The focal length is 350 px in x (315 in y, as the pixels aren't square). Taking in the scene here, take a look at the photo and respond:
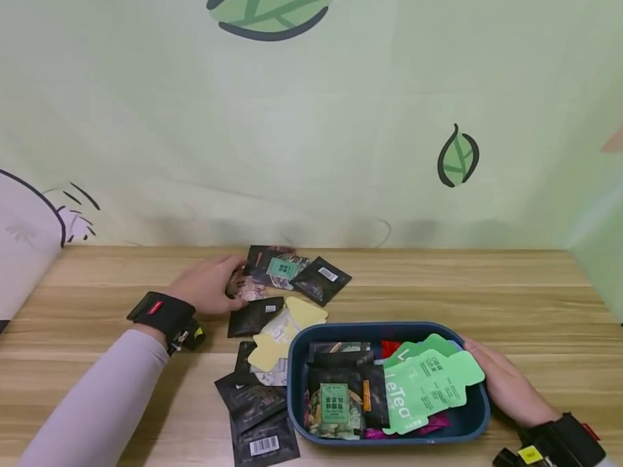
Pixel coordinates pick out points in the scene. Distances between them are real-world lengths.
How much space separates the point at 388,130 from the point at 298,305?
33.8 centimetres

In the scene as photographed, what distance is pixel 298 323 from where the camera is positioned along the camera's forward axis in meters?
0.560

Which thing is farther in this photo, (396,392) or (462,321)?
(462,321)

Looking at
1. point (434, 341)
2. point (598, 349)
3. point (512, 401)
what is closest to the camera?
point (512, 401)

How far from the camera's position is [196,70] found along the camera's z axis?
472 mm

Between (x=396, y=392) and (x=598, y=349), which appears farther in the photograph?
(x=598, y=349)

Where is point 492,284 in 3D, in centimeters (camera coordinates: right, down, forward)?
(32.9, 10.3, 63.8)

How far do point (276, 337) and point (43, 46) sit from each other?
55.0cm

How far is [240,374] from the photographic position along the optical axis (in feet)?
1.653

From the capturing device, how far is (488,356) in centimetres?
44.8

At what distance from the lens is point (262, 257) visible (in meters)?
0.654

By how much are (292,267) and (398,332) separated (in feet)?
0.745

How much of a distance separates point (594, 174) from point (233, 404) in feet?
2.111

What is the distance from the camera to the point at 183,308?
0.469 m

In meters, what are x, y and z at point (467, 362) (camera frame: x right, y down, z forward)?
(0.196, 0.180, 0.438)

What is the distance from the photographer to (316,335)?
51.4 centimetres

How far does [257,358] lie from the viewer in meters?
0.521

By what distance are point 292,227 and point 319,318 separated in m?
0.195

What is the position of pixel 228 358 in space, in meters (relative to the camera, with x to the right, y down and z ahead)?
(-0.124, 0.209, 0.524)

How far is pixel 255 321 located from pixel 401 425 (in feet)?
0.879

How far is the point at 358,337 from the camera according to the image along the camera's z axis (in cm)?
51.9

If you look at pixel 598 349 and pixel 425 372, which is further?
pixel 598 349

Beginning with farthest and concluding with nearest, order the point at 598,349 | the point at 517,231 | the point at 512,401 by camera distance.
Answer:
the point at 517,231, the point at 598,349, the point at 512,401
